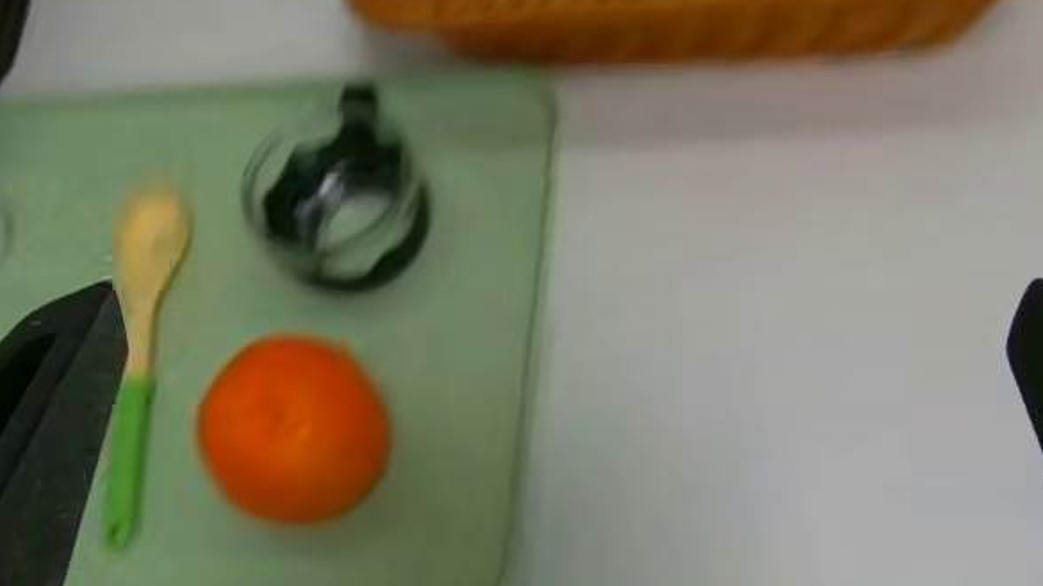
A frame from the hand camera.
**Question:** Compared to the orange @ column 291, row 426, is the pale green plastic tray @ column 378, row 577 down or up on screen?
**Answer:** down

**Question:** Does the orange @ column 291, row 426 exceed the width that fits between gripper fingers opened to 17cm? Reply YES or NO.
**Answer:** NO

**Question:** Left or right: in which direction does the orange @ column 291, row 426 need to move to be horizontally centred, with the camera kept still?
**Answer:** right

